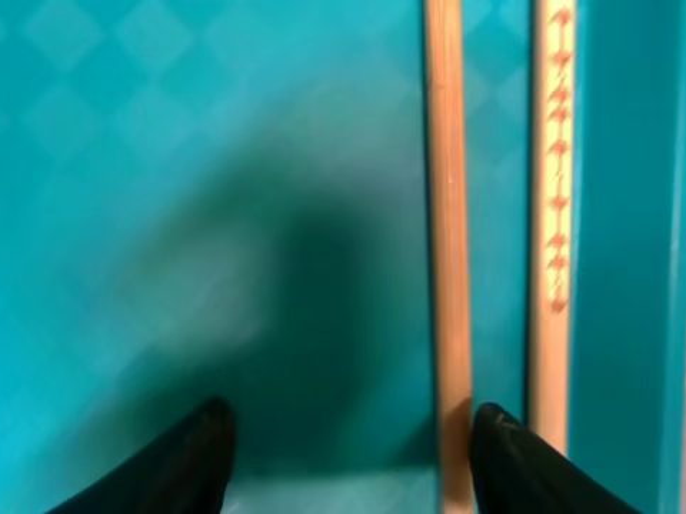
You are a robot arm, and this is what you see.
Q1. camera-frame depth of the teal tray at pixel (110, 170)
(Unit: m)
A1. approximately 0.10 meters

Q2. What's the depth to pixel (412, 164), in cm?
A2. approximately 10 centimeters

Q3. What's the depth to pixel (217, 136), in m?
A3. approximately 0.10 meters

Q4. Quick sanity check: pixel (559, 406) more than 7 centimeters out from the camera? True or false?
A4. true

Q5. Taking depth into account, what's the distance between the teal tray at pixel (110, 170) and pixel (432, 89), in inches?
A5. approximately 3 inches

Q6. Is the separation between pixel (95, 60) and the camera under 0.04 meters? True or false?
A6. false

